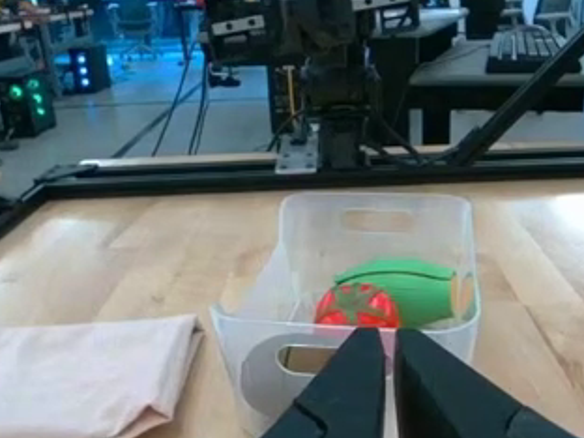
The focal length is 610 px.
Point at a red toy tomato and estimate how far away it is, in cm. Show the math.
Pixel: (354, 306)
Opposite edges: (317, 305), (395, 305)
Apparent size = 395 − 317 = 78 px
Physical size ≈ 5.0 cm
Distance from the camera = focal length × physical size ÷ apparent size = 610 × 5.0 ÷ 78 = 39.1 cm
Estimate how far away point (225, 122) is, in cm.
360.9
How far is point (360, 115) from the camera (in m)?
0.707
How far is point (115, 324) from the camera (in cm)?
41.5
